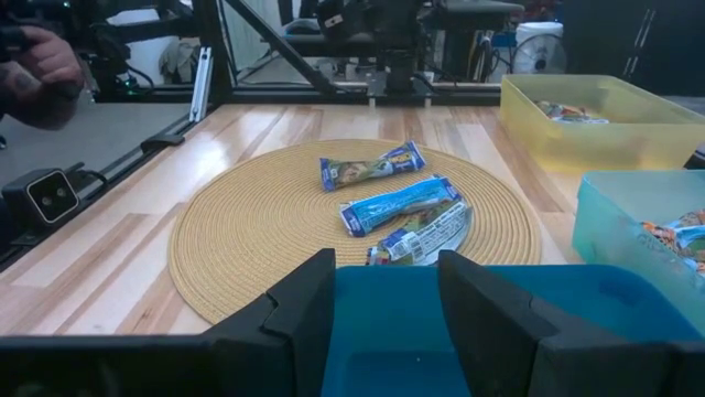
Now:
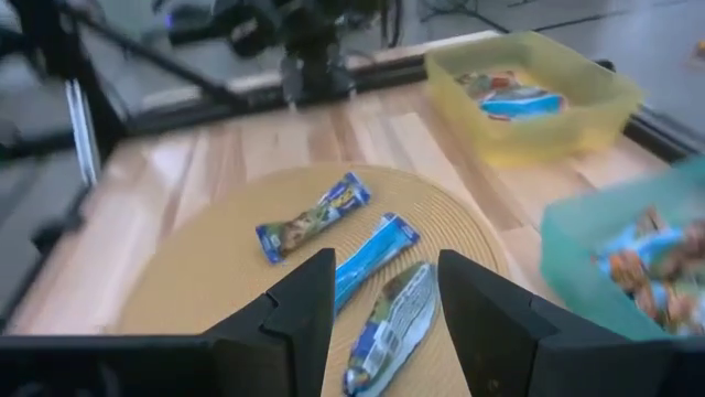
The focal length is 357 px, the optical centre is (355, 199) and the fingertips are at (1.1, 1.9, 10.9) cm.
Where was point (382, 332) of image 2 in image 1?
[409, 237]
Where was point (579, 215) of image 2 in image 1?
[623, 188]
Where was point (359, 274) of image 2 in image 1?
[400, 204]
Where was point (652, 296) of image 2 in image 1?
[685, 265]
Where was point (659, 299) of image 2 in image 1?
[691, 268]
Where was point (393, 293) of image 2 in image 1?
[426, 220]
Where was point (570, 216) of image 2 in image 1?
[610, 185]
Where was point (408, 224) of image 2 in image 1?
[453, 186]
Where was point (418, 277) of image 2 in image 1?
[452, 210]
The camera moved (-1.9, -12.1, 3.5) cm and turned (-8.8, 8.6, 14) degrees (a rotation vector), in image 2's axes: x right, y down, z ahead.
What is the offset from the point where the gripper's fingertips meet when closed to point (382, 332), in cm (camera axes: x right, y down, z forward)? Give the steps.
In image 1: (409, 237)
Lens distortion: small
Corrected for the turn = (409, 237) rotated by (8.8, -8.6, -14) degrees = (356, 175)
Shift in y = 175 - 332 = -157 px
Pixels from centre = 175 - 199 = -24 px
Depth = (focal length * move down - pixels from centre * move ahead) / shift = (357 * (-12.1) - (-24) * 3.5) / (-157) = (-4319.7 - (-84)) / (-157) = -4235.7 / (-157) = 27.0 cm
Right of the camera = (x - centre x) * depth / focal length = (382 - 355) * 27.0 / 357 = 2.0 cm
Down from the camera = (y - centre y) * depth / focal length = (332 - 199) * 27.0 / 357 = 10.1 cm
Offset = (right, down, depth) - fingertips = (2.0, 10.1, 27.0) - (1.1, 1.9, 10.9) = (0.9, 8.2, 16.1) cm
Would the fingertips close on that exact spot? no
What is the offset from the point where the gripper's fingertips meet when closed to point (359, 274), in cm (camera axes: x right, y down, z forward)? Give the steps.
In image 1: (400, 204)
Lens distortion: small
Corrected for the turn = (400, 204) rotated by (8.8, -8.6, -14) degrees = (340, 145)
Shift in y = 145 - 274 = -129 px
Pixels from centre = 145 - 199 = -54 px
Depth = (focal length * move down - pixels from centre * move ahead) / shift = (357 * (-12.1) - (-54) * 3.5) / (-129) = (-4319.7 - (-189)) / (-129) = -4130.7 / (-129) = 32.0 cm
Right of the camera = (x - centre x) * depth / focal length = (359 - 355) * 32.0 / 357 = 0.4 cm
Down from the camera = (y - centre y) * depth / focal length = (274 - 199) * 32.0 / 357 = 6.7 cm
Offset = (right, down, depth) - fingertips = (0.4, 6.7, 32.0) - (1.1, 1.9, 10.9) = (-0.7, 4.8, 21.1) cm
Would the fingertips close on that exact spot? no
